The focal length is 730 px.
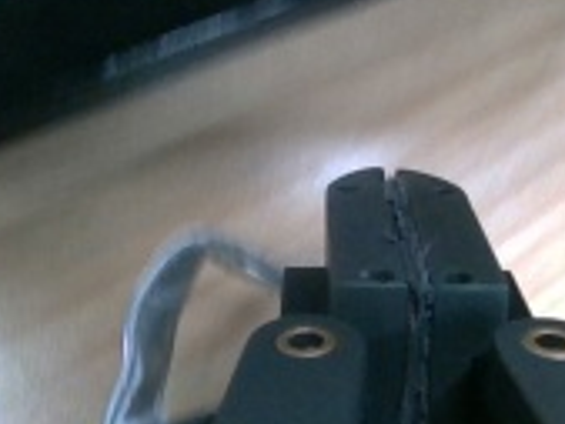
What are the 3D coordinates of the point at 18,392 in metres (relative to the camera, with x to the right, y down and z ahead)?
(-0.048, 0.033, 0.135)

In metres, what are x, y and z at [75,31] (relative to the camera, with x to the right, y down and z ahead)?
(-0.042, -0.037, 0.155)

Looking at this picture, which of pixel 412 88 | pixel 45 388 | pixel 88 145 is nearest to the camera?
pixel 45 388

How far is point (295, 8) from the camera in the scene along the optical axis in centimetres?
17.6

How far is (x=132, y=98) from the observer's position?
6.44 inches

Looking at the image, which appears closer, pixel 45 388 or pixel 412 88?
pixel 45 388

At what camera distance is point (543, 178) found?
0.596 feet

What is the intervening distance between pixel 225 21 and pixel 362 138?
0.041 metres

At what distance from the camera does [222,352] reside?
0.147 meters

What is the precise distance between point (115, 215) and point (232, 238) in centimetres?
2.4

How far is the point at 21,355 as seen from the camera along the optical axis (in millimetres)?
138

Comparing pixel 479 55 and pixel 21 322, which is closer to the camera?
pixel 21 322

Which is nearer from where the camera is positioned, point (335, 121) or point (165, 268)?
point (165, 268)

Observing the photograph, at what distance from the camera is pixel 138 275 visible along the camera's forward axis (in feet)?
0.488

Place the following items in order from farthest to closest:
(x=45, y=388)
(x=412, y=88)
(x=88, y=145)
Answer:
(x=412, y=88) → (x=88, y=145) → (x=45, y=388)

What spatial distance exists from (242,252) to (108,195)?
0.098 feet

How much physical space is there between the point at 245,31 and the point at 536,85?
8.0 cm

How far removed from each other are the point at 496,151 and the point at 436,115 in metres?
0.018

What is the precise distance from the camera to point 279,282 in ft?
0.508

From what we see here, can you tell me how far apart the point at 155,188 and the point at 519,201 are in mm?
88

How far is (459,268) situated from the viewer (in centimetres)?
8.6

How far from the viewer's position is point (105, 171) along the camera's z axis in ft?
0.511

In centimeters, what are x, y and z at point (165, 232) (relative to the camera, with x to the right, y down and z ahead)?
(-2.4, 0.4, 15.4)
